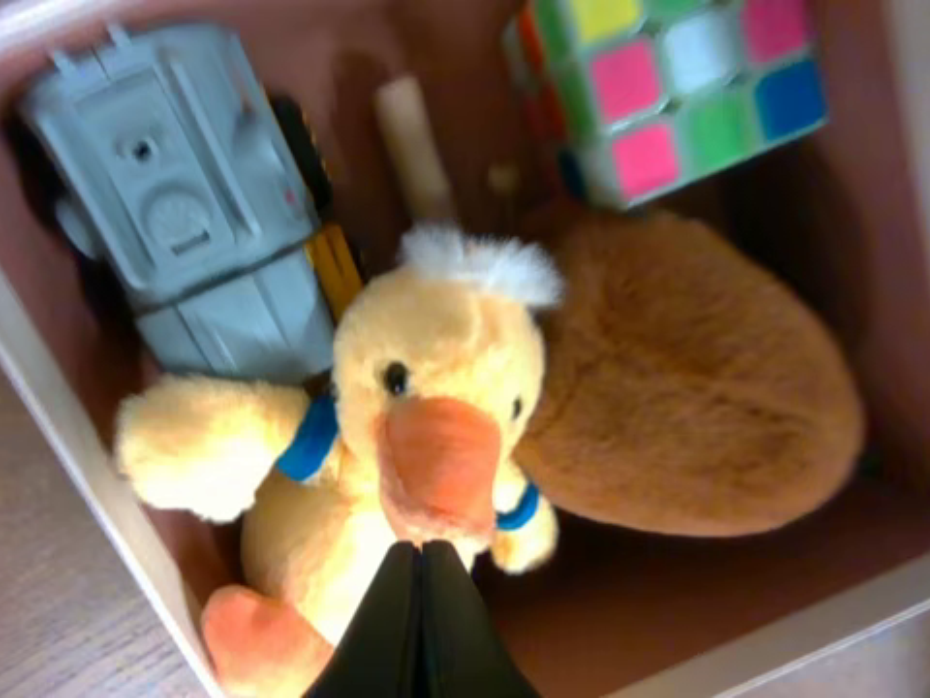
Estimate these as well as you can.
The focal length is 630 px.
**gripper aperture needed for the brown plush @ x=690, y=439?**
Around 67 mm

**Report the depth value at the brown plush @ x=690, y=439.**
Around 140 mm

